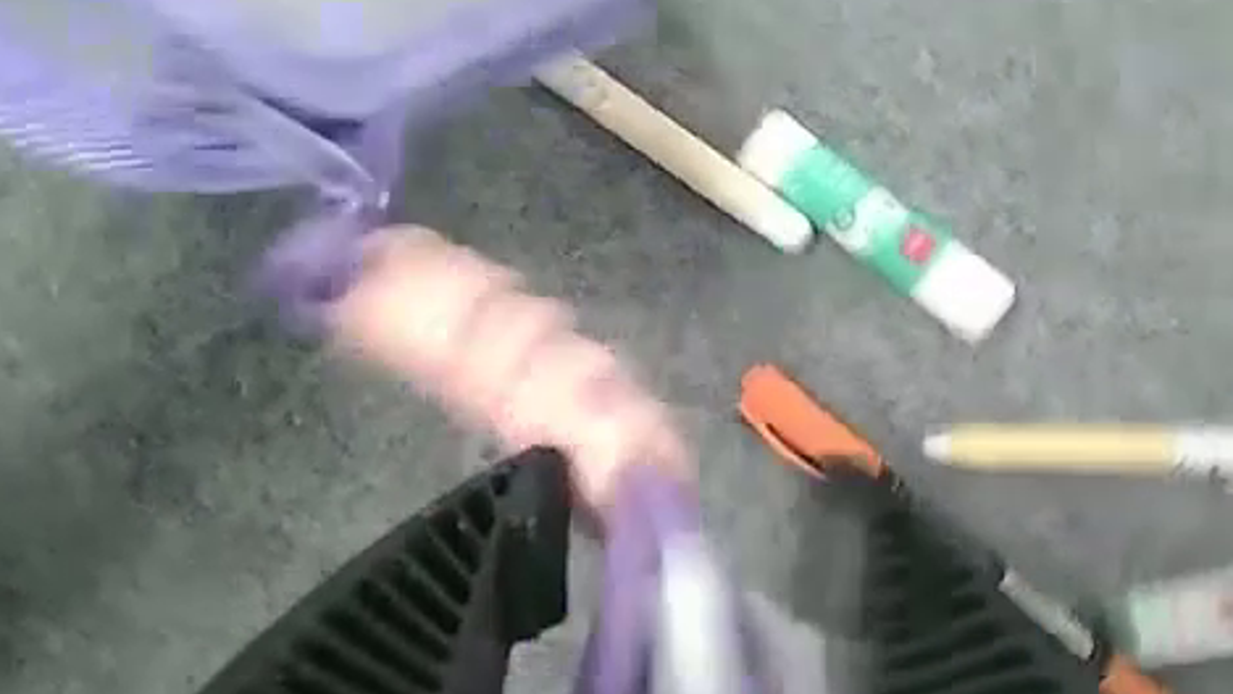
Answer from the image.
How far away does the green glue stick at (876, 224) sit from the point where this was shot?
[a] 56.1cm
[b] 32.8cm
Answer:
b
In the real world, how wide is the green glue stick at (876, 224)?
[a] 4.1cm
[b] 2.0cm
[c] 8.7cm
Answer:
b
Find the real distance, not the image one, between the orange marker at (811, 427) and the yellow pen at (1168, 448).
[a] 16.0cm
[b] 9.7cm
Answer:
b
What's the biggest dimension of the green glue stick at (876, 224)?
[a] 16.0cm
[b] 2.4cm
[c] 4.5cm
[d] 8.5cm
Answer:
d
